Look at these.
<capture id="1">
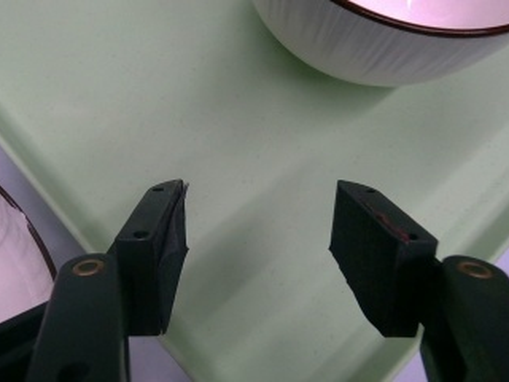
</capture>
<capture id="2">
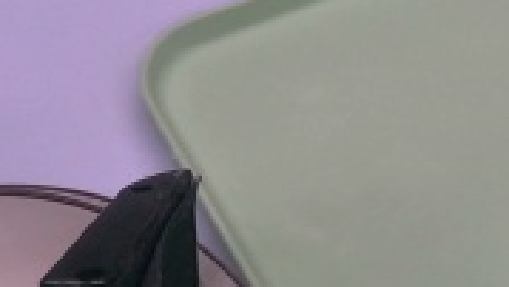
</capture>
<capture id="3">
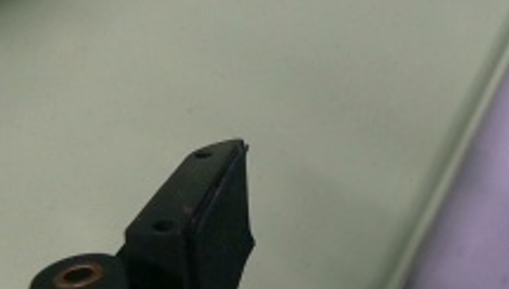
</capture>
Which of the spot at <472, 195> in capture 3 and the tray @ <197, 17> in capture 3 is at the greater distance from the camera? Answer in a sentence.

The tray @ <197, 17> in capture 3 is more distant.

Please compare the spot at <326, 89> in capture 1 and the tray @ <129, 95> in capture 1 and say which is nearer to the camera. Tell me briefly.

Should be the tray @ <129, 95> in capture 1.

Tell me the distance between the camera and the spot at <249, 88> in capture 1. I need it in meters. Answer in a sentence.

It's about 0.229 metres away.

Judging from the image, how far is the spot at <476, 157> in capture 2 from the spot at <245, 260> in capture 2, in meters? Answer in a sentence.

It's about 0.122 metres.

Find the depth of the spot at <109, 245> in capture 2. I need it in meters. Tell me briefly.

Somewhere near 0.079 metres.

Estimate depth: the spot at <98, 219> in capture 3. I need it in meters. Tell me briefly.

0.172 metres.

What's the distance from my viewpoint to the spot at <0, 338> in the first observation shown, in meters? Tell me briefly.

Looks like 0.064 metres.

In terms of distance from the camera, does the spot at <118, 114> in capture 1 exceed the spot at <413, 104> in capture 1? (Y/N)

N

